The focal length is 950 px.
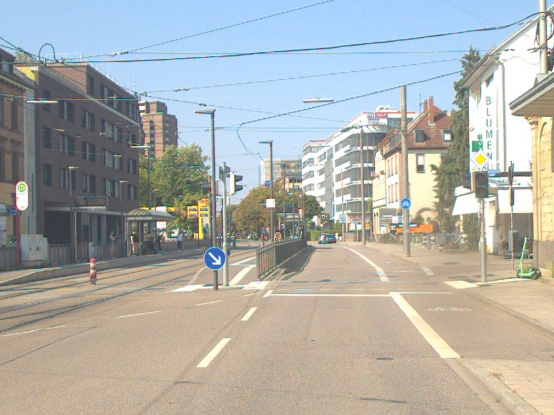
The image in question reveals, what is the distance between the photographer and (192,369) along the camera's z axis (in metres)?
11.0

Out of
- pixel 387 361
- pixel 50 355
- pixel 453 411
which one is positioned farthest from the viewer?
pixel 50 355

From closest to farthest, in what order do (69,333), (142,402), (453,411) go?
(453,411) < (142,402) < (69,333)

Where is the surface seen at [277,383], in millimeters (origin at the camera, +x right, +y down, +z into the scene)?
(6, 1735, 9803)

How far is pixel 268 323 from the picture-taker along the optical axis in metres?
16.8

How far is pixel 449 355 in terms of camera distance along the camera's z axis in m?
12.2

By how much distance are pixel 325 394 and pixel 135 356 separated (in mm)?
3956

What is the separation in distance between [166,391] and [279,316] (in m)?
8.74

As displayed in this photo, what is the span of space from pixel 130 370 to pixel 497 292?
552 inches

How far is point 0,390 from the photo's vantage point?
9958mm

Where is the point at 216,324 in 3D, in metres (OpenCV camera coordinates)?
(-1.06, 1.97, 16.88)

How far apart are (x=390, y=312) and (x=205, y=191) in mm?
8297

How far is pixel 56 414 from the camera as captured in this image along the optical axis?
8427mm

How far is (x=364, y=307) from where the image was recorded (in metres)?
20.5

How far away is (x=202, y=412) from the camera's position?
8.22 metres

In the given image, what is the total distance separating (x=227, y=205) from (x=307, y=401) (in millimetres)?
19083

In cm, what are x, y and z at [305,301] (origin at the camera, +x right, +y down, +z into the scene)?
(69, 210, 2235)

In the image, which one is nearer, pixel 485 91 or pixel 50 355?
pixel 50 355

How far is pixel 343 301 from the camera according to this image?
22295 millimetres

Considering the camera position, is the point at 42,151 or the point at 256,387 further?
the point at 42,151

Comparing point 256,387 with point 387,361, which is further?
point 387,361

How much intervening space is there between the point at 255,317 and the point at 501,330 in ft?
15.6

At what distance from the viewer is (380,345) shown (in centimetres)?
1343
